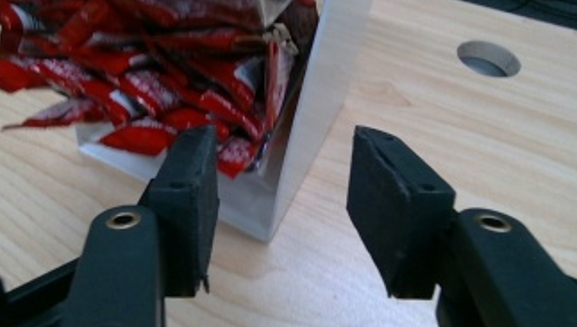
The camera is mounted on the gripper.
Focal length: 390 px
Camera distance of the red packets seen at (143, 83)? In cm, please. Around 13.8 centimeters
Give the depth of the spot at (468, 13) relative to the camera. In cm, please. Around 37.8 centimeters
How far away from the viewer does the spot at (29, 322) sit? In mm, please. Around 60 millimeters
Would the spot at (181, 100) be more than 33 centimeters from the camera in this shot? No
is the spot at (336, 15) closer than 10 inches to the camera Yes
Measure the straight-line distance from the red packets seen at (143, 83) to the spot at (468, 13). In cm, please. Around 34.7 centimeters
